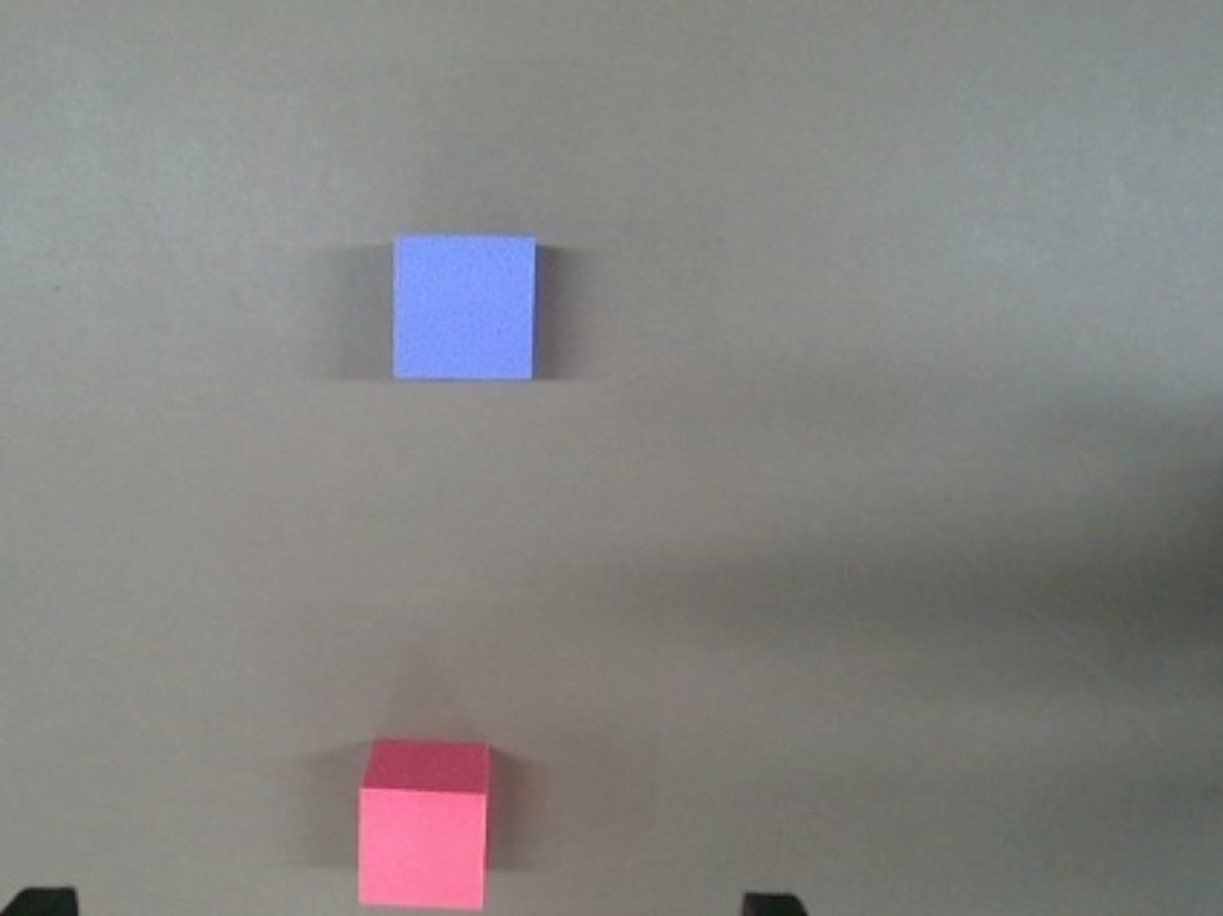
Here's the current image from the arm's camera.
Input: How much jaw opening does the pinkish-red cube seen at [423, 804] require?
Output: 6.0cm.
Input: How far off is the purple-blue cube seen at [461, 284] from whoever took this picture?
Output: 48.0cm.
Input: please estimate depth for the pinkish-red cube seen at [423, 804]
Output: 53.7cm.
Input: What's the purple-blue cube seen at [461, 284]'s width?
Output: 6.0cm.
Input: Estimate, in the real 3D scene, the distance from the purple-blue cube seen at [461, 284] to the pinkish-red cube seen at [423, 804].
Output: 24.4cm.
